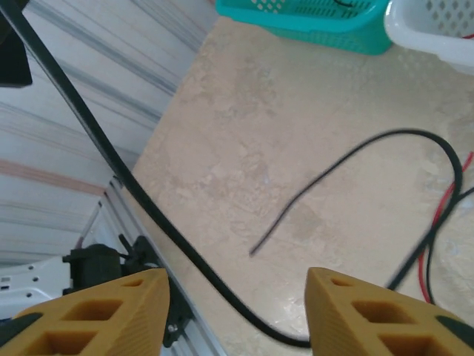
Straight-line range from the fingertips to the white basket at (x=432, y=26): 0.296 m.
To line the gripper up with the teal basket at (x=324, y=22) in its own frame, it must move 0.079 m up.
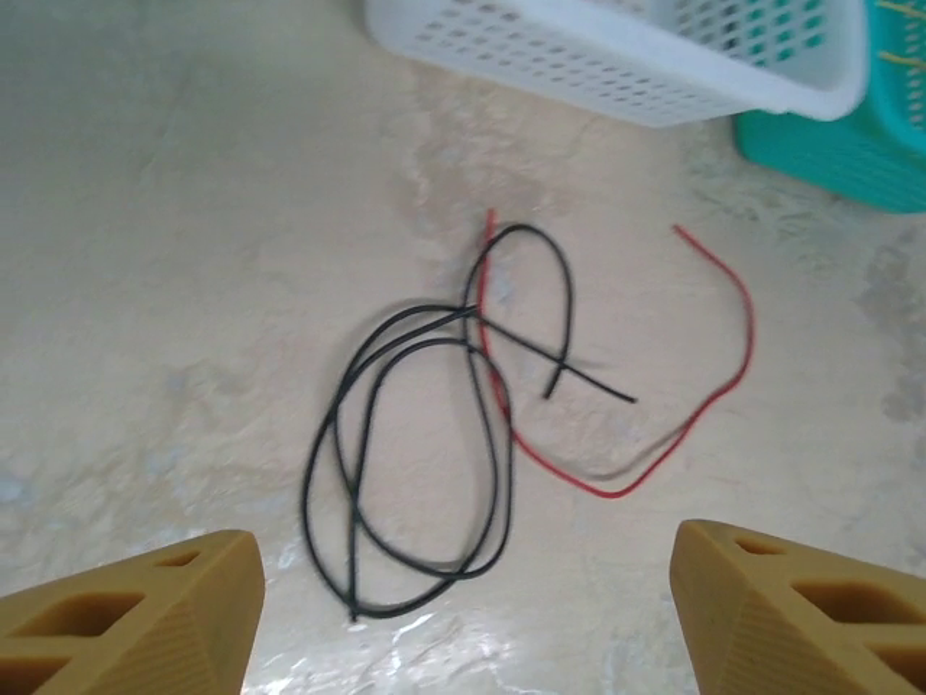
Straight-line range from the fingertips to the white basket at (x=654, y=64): 0.204 m.
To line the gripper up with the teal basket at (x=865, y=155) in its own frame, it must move 0.026 m up.
